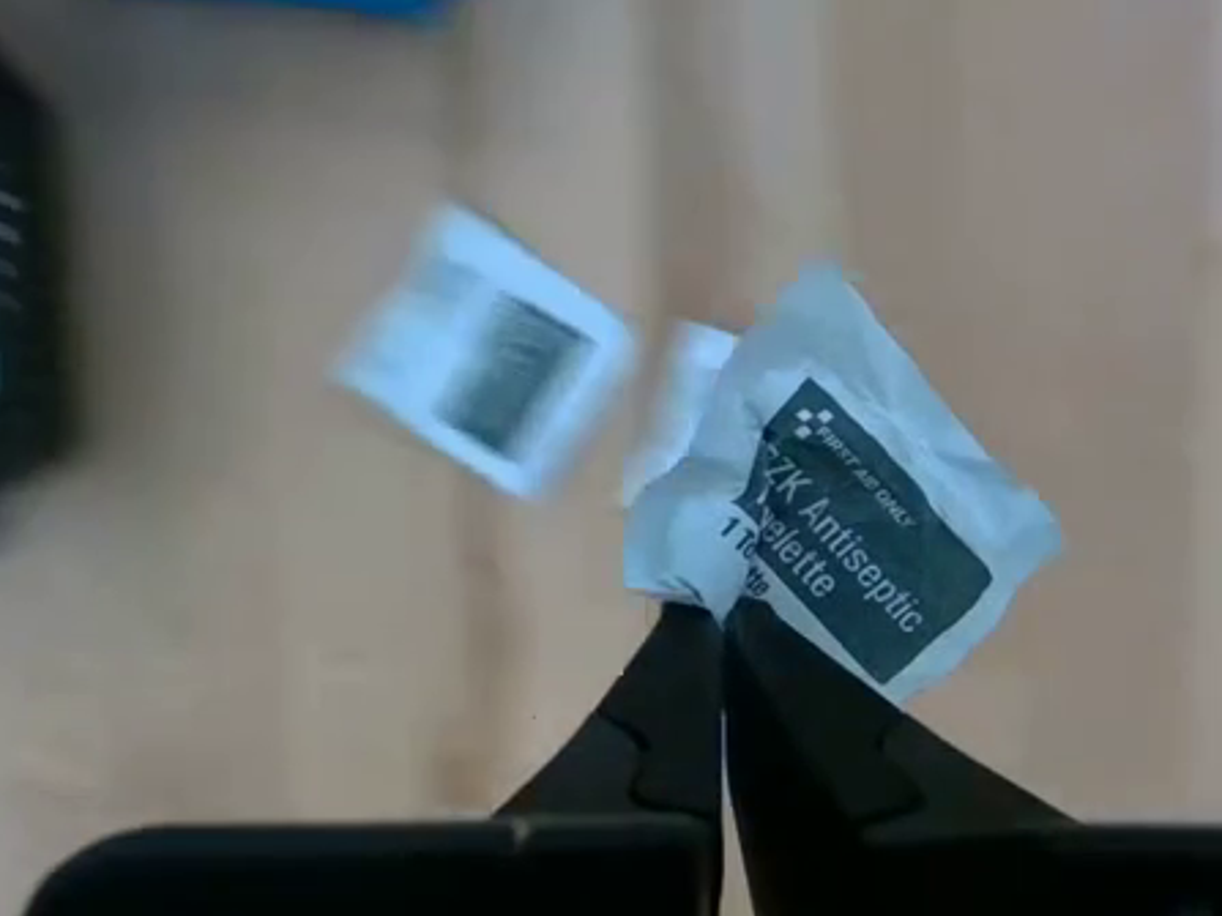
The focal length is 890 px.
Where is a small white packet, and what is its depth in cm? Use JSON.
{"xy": [493, 356], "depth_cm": 21.7}
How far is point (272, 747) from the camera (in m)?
0.225
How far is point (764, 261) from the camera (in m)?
0.217
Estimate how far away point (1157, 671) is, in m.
0.227
